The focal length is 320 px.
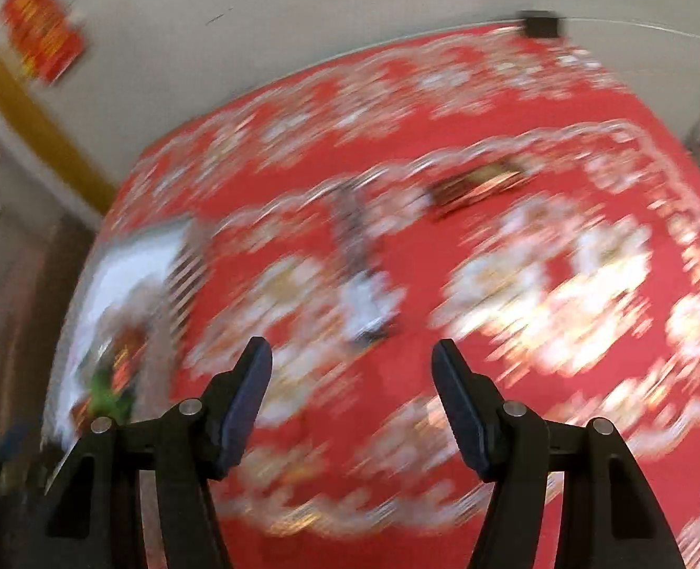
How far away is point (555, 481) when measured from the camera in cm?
12.6

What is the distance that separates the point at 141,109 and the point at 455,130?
608 mm

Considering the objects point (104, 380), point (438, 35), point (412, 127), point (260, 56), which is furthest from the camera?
point (260, 56)

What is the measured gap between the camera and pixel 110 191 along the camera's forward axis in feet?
2.041

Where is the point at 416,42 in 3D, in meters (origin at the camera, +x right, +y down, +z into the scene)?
(0.105, -0.381, 0.398)

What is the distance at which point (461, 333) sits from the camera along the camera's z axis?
0.187 m

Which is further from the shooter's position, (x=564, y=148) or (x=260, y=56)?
(x=260, y=56)

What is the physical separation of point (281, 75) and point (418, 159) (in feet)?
1.248

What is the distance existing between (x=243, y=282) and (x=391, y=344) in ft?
0.455

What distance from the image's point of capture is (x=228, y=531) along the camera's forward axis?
166 millimetres

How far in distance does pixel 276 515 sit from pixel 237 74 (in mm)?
624

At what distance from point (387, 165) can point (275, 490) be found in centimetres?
27.3

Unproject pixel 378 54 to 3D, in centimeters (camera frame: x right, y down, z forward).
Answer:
(4.4, -35.4, 40.6)

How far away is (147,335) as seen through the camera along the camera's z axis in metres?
0.234

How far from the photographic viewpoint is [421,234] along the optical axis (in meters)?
0.229

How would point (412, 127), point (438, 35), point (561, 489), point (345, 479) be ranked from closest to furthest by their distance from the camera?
point (561, 489) < point (345, 479) < point (412, 127) < point (438, 35)

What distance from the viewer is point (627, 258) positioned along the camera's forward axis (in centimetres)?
16.3

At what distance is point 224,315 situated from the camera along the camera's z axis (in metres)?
0.254

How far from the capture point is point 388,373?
0.627 feet

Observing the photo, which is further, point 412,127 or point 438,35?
point 438,35

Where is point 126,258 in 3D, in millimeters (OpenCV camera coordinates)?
(-295, -31, 352)

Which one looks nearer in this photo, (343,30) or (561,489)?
(561,489)

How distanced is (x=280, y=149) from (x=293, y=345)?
236mm
